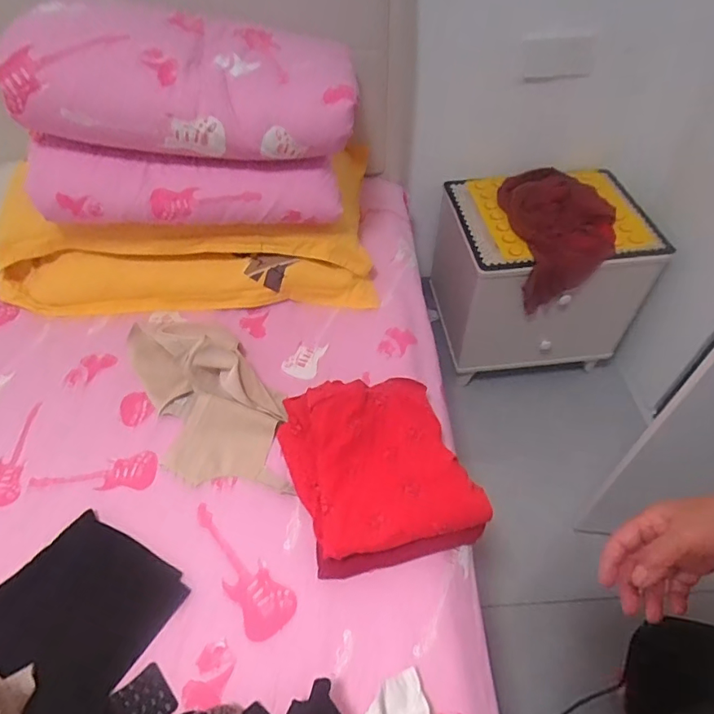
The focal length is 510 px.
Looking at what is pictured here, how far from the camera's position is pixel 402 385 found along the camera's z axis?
0.889 meters

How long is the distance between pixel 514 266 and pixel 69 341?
1.009 m

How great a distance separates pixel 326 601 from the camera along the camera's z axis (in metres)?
0.711

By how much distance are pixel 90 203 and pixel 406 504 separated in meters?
0.739

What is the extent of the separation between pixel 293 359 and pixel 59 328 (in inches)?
19.62

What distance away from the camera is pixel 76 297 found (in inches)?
42.36

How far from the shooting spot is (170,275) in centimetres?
103.8

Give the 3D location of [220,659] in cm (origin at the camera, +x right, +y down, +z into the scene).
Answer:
(-17.8, 39.4, 66.2)

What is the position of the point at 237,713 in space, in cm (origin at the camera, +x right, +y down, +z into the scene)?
(-14.1, 42.0, 60.0)

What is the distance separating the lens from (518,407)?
1.715m

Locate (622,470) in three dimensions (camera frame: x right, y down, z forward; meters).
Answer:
(0.547, 0.234, 1.049)

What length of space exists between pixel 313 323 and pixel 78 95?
54.3cm

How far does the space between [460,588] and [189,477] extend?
461mm

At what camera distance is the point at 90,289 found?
106.2 cm

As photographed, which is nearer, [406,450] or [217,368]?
[406,450]

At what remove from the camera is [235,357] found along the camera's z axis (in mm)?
853

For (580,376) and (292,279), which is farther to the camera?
(580,376)

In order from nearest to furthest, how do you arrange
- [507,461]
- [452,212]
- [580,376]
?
[452,212]
[580,376]
[507,461]

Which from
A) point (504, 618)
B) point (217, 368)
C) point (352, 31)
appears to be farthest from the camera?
point (504, 618)

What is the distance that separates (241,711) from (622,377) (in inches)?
58.37

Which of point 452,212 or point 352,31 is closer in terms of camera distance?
point 352,31

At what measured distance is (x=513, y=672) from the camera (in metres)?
1.094

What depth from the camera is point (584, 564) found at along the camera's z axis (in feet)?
3.978
